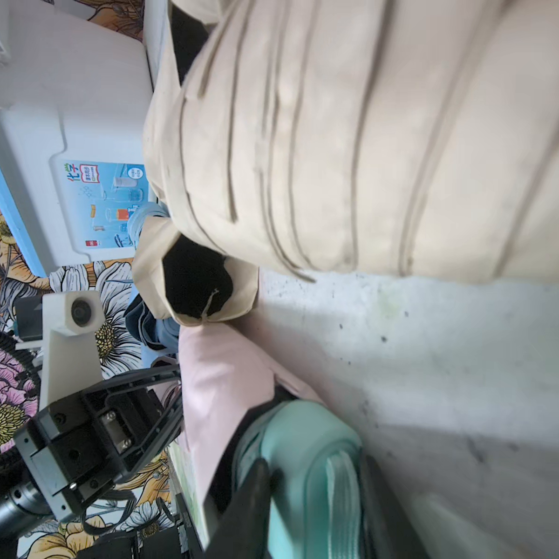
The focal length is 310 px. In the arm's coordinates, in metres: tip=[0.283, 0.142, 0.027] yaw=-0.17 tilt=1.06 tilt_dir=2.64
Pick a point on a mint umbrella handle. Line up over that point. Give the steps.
Mint umbrella handle: pixel (310, 450)
Where the gripper would land: (367, 448)
Gap right in the picture ≈ 0.006 m (as if seen from straight overhead; perspective puts the point's pixel left of the landing spot)
Gap up in the picture ≈ 0.012 m
Picture right, in the arm's axes = (cos(yaw), sin(yaw)) = (cos(-0.17), sin(-0.17)) = (0.986, -0.169)
Picture up, in the arm's axes = (-sin(yaw), cos(yaw)) = (0.169, 0.986)
Move = gap right × picture right + gap up × picture up = 0.006 × (0.986, -0.169) + 0.012 × (0.169, 0.986) = (0.008, 0.011) m
Goal = tip + move = (0.283, 0.142) + (0.008, 0.011) = (0.291, 0.153) m
Distance to move = √(0.008² + 0.011²) = 0.014 m
Lined up to begin with (within 0.02 m)? 0.014 < 0.02, so yes
